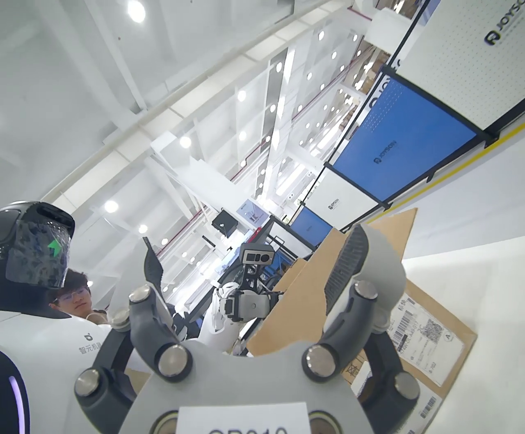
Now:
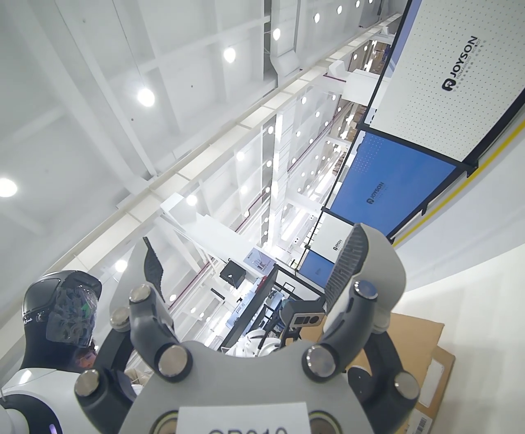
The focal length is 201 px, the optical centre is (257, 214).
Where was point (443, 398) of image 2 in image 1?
[458, 377]
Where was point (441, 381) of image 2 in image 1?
[460, 360]
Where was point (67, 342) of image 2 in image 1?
[33, 283]
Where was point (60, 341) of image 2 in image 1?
[24, 282]
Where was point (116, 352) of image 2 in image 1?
on the gripper
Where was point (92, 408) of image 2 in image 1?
on the gripper
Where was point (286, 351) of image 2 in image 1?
on the gripper
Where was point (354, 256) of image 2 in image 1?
on the gripper
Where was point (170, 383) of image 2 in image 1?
on the gripper
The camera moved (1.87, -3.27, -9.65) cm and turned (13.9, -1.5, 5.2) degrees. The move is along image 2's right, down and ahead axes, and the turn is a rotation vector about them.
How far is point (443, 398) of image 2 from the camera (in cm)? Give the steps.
In image 1: (458, 377)
Lens distortion: too large to triangulate
Depth by eye ≈ 28.2 cm
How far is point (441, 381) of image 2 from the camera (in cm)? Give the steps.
In image 1: (460, 360)
Lens distortion: too large to triangulate
Depth by eye ≈ 29.2 cm
